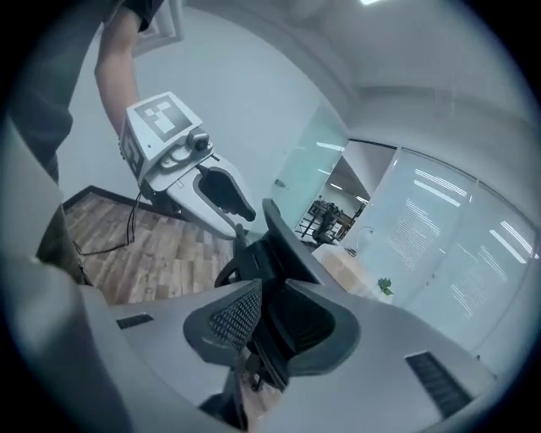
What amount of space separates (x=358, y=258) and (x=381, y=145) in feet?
5.342

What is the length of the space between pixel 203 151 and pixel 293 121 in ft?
5.689

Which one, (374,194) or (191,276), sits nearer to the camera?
(191,276)

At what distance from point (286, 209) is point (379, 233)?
1390 millimetres

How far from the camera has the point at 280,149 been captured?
1.550 m

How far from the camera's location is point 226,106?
1.057 meters

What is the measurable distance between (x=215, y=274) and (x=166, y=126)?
1.298 meters

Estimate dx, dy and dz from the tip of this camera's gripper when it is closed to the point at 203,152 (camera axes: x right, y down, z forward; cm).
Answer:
(-8.2, -13.6, 3.8)

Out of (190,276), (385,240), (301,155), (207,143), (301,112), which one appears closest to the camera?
(207,143)

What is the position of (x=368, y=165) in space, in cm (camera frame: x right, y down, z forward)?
(191.6, -101.0, 206.2)

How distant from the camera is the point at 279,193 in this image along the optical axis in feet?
6.216

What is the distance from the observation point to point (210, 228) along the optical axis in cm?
13.9

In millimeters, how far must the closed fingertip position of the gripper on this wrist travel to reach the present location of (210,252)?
1456

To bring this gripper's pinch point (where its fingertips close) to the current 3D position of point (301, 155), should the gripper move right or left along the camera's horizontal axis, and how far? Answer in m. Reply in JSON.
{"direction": "right", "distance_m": 0.429}

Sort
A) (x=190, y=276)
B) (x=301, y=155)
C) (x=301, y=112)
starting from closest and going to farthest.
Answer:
(x=190, y=276) < (x=301, y=112) < (x=301, y=155)

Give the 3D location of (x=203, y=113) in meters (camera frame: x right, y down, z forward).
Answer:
(-0.709, -1.063, 1.013)

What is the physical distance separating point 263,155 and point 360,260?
1792 mm

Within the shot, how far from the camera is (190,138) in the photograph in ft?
0.393

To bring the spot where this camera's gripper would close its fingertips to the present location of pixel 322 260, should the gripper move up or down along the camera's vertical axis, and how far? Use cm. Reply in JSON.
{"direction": "down", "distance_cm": 35.5}

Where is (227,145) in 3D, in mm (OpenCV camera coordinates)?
(-499, -811, 1295)

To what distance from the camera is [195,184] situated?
0.447 ft

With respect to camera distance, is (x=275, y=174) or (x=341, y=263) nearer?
(x=341, y=263)

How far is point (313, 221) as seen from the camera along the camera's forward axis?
3.050 m

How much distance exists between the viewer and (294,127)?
1.448 metres

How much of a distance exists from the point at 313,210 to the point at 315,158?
58.13 inches

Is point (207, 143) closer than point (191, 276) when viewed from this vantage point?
Yes

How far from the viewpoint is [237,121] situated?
3.923 ft
